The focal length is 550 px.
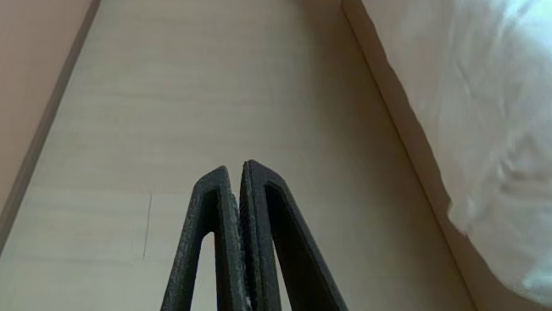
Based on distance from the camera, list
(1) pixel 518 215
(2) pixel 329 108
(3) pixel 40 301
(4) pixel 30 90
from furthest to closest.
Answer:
1. (2) pixel 329 108
2. (4) pixel 30 90
3. (3) pixel 40 301
4. (1) pixel 518 215

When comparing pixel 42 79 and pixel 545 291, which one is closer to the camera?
pixel 545 291

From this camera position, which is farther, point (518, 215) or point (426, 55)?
point (426, 55)

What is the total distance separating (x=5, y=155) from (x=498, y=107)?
0.80m

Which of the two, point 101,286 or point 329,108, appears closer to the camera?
point 101,286

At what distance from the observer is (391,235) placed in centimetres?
113.5

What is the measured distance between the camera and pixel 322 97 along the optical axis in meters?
1.54

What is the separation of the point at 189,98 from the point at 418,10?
68.1 cm

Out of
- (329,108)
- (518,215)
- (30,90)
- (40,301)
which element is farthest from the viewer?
(329,108)

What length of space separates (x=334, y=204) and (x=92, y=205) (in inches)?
19.85

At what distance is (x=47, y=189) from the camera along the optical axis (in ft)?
3.54

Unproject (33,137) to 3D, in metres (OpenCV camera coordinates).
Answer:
(-0.522, -0.042, 1.131)

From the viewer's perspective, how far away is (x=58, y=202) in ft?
3.46

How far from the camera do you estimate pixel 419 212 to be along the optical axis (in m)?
1.21

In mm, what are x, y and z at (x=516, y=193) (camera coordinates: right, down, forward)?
(248, 42, 622)

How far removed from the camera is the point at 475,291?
3.318ft

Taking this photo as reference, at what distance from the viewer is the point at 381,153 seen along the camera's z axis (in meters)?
1.37

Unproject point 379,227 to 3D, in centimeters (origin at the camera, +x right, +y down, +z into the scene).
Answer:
(20.3, 14.7, 115.3)

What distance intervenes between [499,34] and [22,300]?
79.2 cm

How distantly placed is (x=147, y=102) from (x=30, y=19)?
1.232 ft

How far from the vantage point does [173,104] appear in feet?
4.64

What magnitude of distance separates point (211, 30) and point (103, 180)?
31.77 inches

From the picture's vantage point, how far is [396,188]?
4.155 feet
